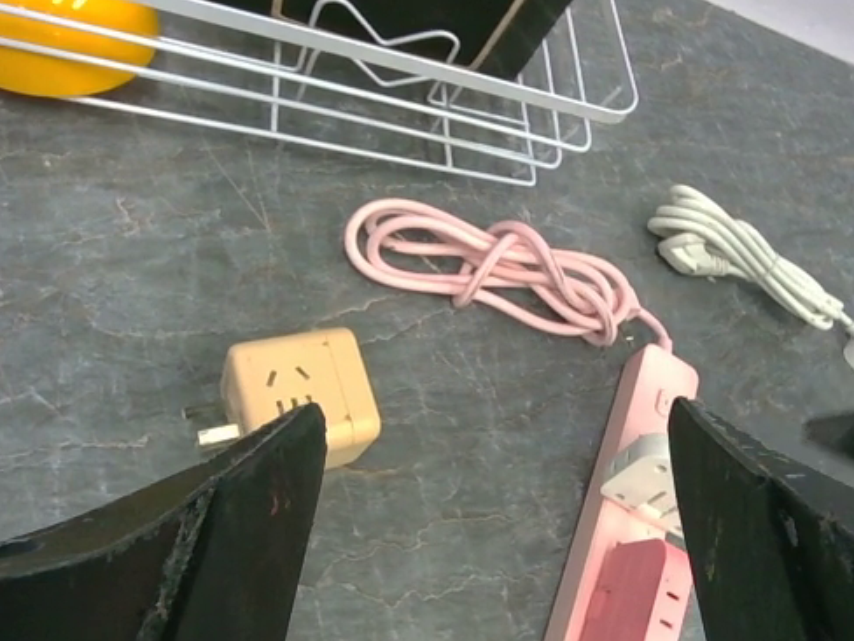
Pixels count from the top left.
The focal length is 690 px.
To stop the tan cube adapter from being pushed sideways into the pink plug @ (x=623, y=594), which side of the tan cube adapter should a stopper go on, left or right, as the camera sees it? Right.
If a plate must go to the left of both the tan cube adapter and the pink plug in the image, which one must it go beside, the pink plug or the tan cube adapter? The tan cube adapter.
